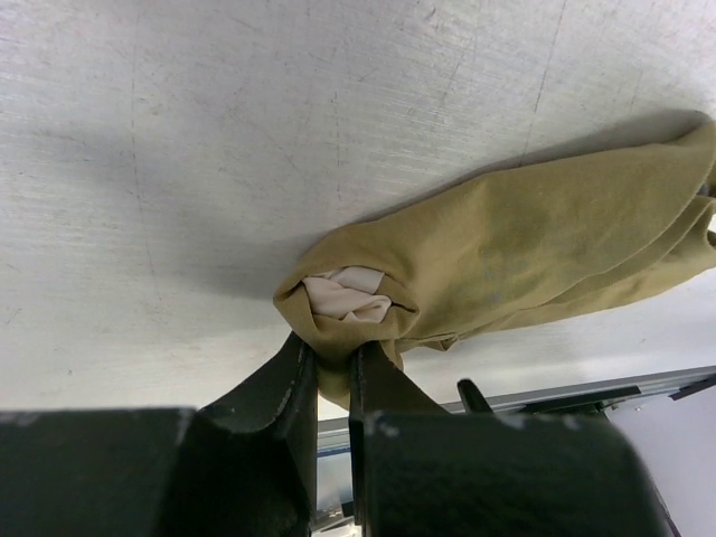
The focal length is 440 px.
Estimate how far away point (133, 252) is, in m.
0.108
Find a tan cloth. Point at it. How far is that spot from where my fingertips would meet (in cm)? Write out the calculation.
Where the fingertips would meet: at (340, 324), depth ≈ 14.9 cm
Tan cloth: at (540, 243), depth ≈ 12.7 cm
Forward = object depth - fingertip depth = 12.7 - 14.9 = -2.2 cm
Right of the fingertips ≈ 5.9 cm
Down from the fingertips ≈ -2.6 cm
Distance = √(forward² + right² + down²) = √((-2.2)² + 5.9² + (-2.6)²) = 6.8 cm
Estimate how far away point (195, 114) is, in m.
0.081
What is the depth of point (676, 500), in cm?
67.5
